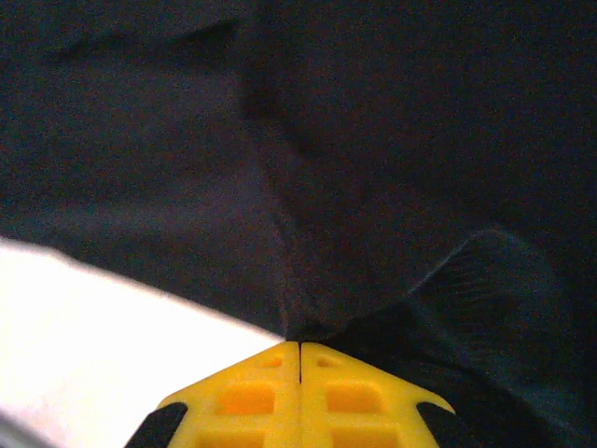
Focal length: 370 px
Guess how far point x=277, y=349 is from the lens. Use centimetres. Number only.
8.5
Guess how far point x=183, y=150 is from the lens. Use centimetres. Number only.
19.4
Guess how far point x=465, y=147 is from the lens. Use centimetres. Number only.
13.5
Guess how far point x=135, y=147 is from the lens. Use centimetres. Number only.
20.7
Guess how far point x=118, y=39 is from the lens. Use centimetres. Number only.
20.0
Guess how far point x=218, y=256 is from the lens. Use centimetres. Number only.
18.5
